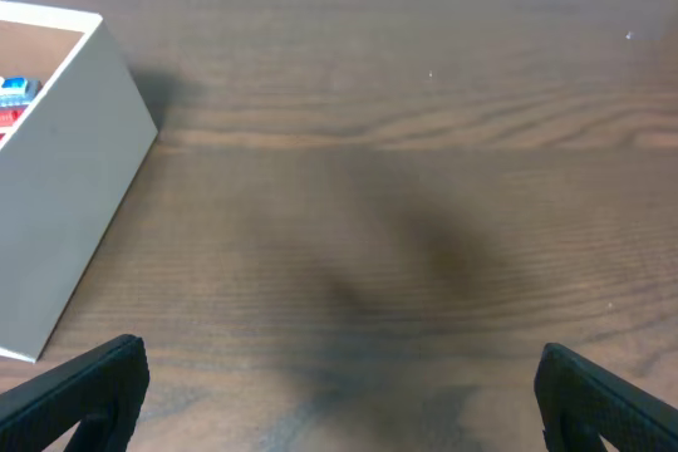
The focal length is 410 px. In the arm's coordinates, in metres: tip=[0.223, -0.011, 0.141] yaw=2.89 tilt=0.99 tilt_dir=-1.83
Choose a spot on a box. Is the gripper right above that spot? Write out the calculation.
Box: at (21, 224)
Spot straight below the gripper: (334, 433)
Error right in the image: about -0.162 m
Error up in the image: about 0.088 m
Image right, in the arm's axes = (cos(yaw), sin(yaw)) = (cos(2.89), sin(2.89)) = (-0.969, 0.249)
Image up, in the arm's axes = (-sin(yaw), cos(yaw)) = (-0.249, -0.969)
Move = error right * image right + error up * image up = -0.162 * (-0.969, 0.249) + 0.088 * (-0.249, -0.969) = (0.135, -0.126) m
Target = tip + move = (0.223, -0.011) + (0.135, -0.126) = (0.358, -0.137) m
Length of the move = sqrt(0.135^2 + (-0.126)^2) = 0.185 m
Lined up (within 0.02 m)? 0.185 >= 0.02, so no
